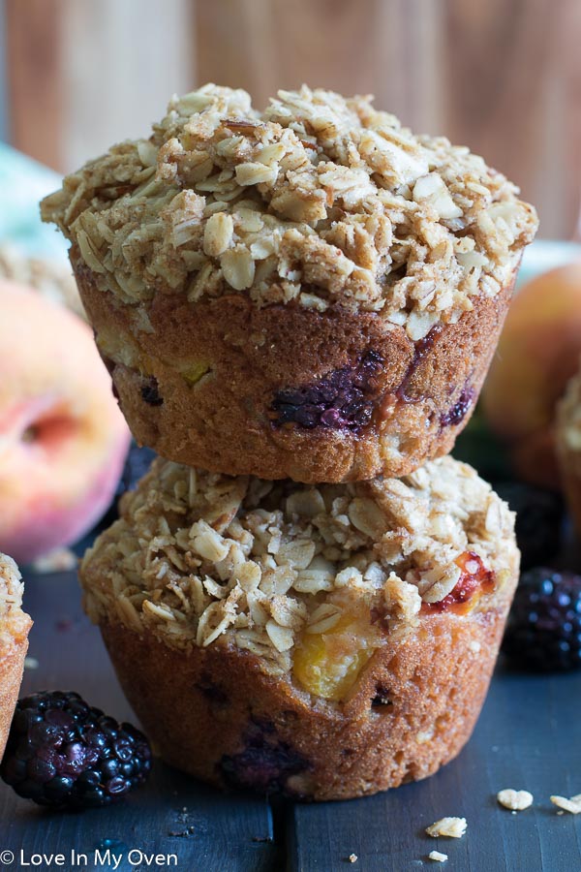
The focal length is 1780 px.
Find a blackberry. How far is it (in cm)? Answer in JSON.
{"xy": [332, 398], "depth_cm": 28.2}
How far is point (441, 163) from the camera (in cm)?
29.4
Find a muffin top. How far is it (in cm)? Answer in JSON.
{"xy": [297, 208], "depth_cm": 27.4}
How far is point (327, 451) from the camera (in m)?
0.29
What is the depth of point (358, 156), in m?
0.28
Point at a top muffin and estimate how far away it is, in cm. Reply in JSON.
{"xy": [293, 283], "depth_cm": 27.2}
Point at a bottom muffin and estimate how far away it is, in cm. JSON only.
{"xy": [305, 624], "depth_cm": 29.1}
